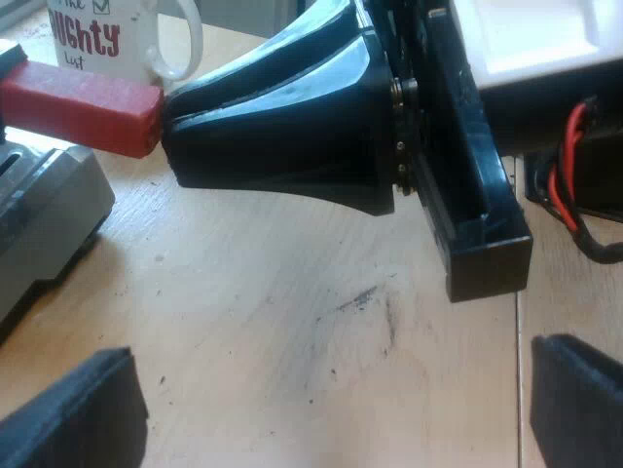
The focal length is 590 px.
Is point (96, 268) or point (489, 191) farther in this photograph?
point (96, 268)

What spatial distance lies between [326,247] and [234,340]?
3.69 inches

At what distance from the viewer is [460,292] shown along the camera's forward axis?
14.6 centimetres

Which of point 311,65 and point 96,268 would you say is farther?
point 96,268

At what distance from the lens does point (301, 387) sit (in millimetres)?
295

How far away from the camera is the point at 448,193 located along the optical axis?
6.06 inches

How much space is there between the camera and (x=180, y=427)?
27.2 centimetres

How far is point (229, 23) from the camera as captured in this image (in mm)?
1154

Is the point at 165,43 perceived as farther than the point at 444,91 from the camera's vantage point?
Yes

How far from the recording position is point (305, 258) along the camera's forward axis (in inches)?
14.30

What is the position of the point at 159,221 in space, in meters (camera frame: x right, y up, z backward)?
(-0.100, 0.017, -0.371)

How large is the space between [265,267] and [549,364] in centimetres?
25.4

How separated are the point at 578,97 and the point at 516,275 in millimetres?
61

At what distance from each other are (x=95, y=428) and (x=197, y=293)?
236 mm

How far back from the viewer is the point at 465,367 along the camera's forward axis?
1.043 ft

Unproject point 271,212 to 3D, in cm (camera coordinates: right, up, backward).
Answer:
(-3.2, 2.5, -39.1)

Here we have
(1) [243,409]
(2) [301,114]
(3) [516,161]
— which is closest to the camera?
(2) [301,114]

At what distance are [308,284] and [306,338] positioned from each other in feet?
0.13

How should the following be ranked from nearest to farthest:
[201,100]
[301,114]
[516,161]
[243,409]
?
1. [301,114]
2. [201,100]
3. [243,409]
4. [516,161]

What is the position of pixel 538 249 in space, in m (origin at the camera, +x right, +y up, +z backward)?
(0.147, 0.000, -0.398)

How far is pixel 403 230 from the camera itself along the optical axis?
0.40m

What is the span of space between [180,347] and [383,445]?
0.11m

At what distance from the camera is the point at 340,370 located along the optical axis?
306 mm
